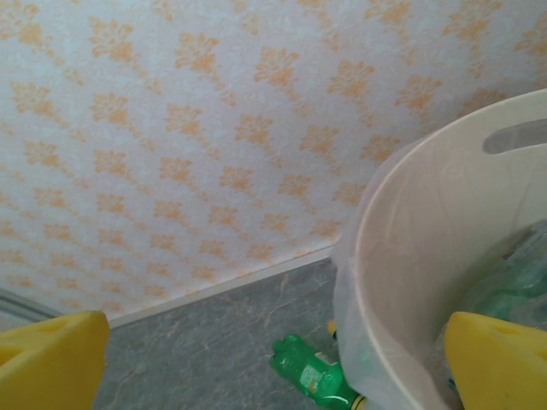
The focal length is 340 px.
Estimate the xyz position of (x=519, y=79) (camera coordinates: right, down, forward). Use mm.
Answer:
(307, -156, 418)

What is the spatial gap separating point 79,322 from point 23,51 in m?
0.432

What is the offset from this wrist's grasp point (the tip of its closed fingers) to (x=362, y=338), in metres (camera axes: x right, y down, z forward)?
(0.054, 0.051, 0.117)

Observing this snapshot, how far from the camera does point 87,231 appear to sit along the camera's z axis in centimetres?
61.1

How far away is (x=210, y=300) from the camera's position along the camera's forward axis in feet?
2.323

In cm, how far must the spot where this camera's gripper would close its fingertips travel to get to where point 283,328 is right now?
52.1

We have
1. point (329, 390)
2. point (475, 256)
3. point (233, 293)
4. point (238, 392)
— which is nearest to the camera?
point (475, 256)

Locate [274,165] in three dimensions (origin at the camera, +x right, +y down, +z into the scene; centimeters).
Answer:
(-0.3, -5.6, 51.2)

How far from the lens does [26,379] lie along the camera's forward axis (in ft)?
0.212

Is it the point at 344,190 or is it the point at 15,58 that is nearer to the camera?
the point at 15,58

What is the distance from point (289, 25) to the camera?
1.203 feet

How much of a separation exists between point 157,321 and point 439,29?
2.466 feet

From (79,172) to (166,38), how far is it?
265 millimetres

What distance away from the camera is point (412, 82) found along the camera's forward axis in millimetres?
419

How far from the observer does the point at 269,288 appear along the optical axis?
64.8 centimetres

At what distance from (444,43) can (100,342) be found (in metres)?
0.442

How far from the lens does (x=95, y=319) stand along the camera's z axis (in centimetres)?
8.7

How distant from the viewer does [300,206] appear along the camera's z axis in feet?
1.896

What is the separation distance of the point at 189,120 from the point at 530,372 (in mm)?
444

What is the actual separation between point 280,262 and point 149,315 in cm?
35.2

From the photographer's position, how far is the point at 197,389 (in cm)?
59.5

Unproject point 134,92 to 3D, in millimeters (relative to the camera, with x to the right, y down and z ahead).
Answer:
(-179, -138, 419)

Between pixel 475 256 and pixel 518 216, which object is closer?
pixel 518 216

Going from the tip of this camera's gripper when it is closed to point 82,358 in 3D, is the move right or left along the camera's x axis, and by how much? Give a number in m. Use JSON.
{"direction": "left", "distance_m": 0.049}

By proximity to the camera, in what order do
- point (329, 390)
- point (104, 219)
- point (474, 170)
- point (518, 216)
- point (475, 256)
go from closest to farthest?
point (474, 170) → point (518, 216) → point (475, 256) → point (329, 390) → point (104, 219)

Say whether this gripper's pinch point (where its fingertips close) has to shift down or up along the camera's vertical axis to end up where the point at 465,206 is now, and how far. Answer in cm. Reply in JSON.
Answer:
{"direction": "up", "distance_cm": 3.1}

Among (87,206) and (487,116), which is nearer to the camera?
(487,116)
